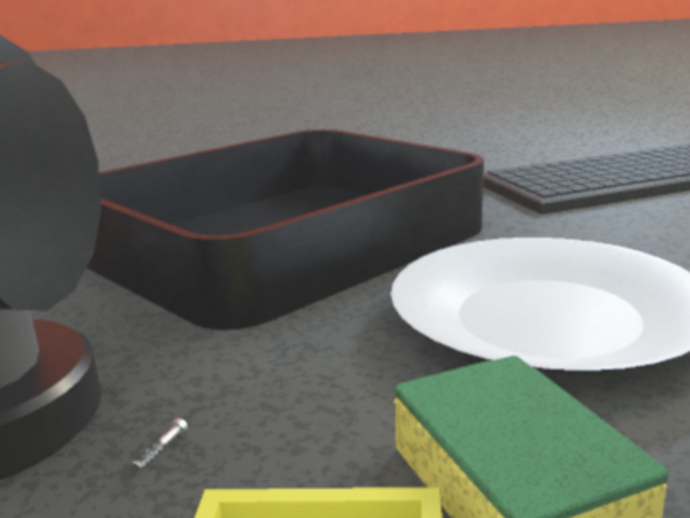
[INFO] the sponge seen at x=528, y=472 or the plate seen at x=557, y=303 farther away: the plate
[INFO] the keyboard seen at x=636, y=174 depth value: 78 cm
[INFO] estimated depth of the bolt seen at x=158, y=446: 37 cm
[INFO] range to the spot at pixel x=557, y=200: 72 cm
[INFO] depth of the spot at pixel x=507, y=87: 152 cm
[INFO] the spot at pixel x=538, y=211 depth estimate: 72 cm
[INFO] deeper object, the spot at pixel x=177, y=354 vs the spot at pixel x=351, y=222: the spot at pixel x=351, y=222
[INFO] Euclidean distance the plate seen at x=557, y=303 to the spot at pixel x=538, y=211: 22 cm
